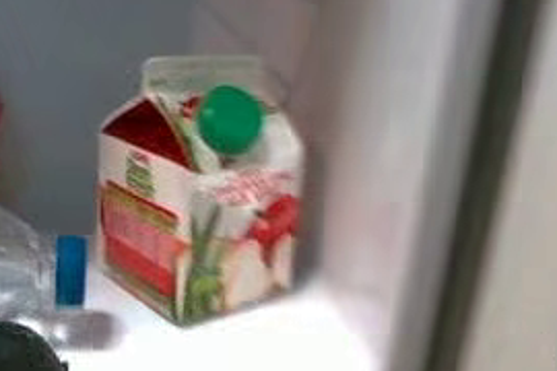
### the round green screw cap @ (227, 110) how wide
1.0 inches

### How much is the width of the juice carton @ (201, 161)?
3.5 inches

